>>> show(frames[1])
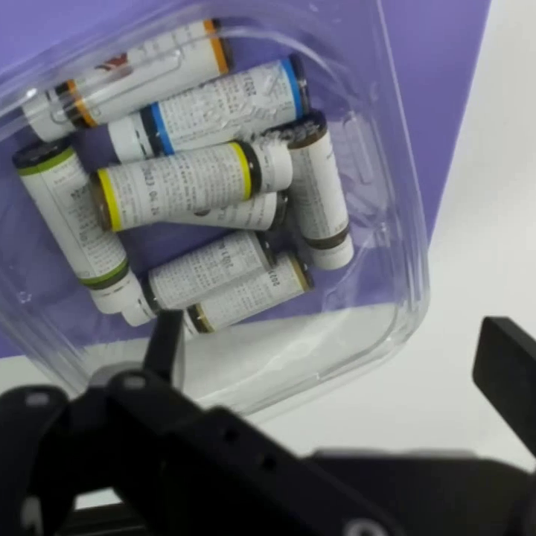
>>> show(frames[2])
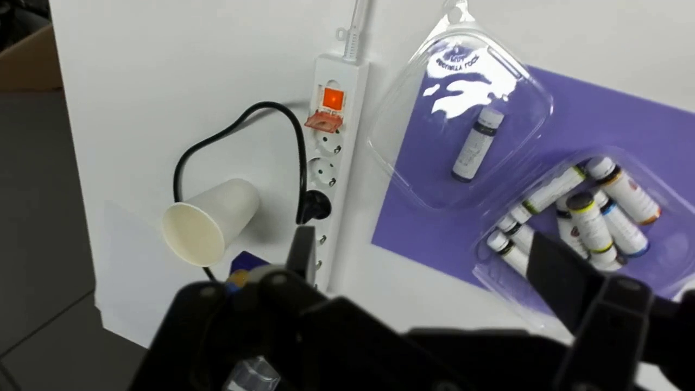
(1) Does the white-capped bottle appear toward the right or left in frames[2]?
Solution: Right
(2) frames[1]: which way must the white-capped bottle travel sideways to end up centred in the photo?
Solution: Right
